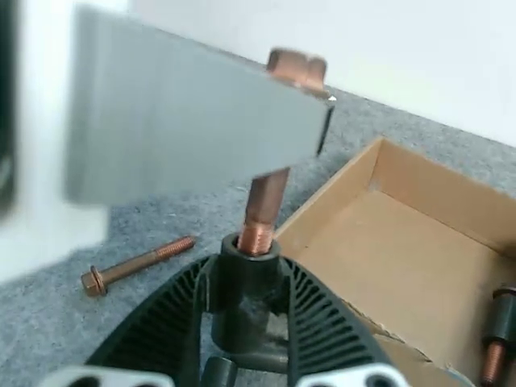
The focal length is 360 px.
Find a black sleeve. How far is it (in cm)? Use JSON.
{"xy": [245, 284], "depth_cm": 10.9}
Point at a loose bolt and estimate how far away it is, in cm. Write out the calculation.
Location: (136, 265)
Opposite edges: (83, 285), (178, 254)
Size in the image = √((178 - 83)² + (285 - 254)²) = 100 px
Real size ≈ 6.3 cm
Distance = focal length × real size / size in the image = 360 × 6.3 / 100 = 22.7 cm
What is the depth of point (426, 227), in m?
0.30
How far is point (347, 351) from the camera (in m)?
0.08
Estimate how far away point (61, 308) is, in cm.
22.4
